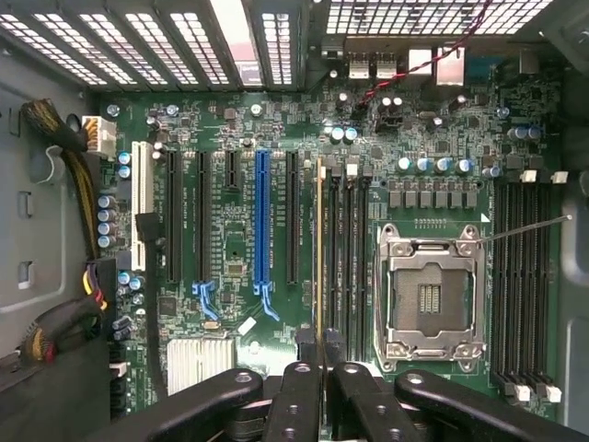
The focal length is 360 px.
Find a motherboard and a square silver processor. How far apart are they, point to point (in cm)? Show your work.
Motherboard: at (271, 170), depth ≈ 25.1 cm
Square silver processor: at (430, 280), depth ≈ 24.8 cm
Gap in the image plane ≈ 13.3 cm
Depth gap = 25.1 − 24.8 = 0.3 cm
Straight-line distance = √(gap in the image plane² + depth gap²) = √(13.3² + 0.3²) = 13.3 cm
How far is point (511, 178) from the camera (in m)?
0.230
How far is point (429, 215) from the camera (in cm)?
24.9
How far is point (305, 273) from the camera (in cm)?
25.1
